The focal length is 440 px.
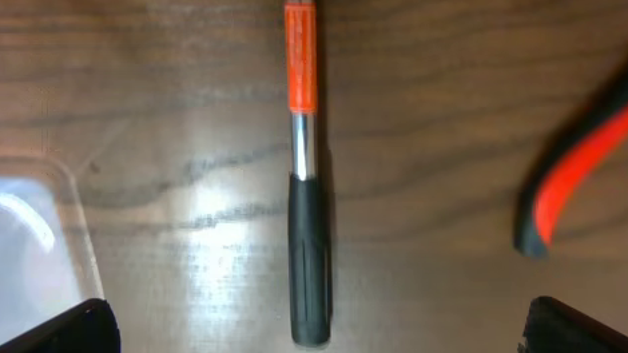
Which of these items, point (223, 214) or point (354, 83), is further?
point (223, 214)

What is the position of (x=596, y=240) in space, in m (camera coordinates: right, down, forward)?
(0.112, 0.025, 0.171)

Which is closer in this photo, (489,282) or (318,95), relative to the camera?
(318,95)

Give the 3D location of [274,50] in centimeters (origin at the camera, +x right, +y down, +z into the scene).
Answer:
(-1.4, -4.4, 15.1)

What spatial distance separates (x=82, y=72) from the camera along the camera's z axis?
0.16 m

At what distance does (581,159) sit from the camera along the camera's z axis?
147mm

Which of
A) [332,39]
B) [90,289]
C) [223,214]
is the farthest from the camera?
[90,289]

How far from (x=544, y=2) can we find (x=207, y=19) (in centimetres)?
11.2

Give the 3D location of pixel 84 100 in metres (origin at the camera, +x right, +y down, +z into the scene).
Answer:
(-0.087, -0.029, 0.163)

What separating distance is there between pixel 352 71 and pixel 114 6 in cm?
8.6

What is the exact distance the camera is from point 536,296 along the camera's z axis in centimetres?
18.3

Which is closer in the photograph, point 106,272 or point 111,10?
point 111,10

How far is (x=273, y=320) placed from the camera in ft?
0.65

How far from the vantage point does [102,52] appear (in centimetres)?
15.6

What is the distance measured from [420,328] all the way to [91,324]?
145mm

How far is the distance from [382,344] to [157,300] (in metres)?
0.10

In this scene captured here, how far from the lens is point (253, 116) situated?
0.16m

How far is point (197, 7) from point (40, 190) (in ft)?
0.34

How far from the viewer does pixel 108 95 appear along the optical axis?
0.530 feet

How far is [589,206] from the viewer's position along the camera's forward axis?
0.17 metres

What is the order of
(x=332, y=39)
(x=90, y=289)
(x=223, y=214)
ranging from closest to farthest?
1. (x=332, y=39)
2. (x=223, y=214)
3. (x=90, y=289)

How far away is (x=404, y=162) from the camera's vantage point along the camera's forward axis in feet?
0.54

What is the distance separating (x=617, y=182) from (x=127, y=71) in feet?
0.61
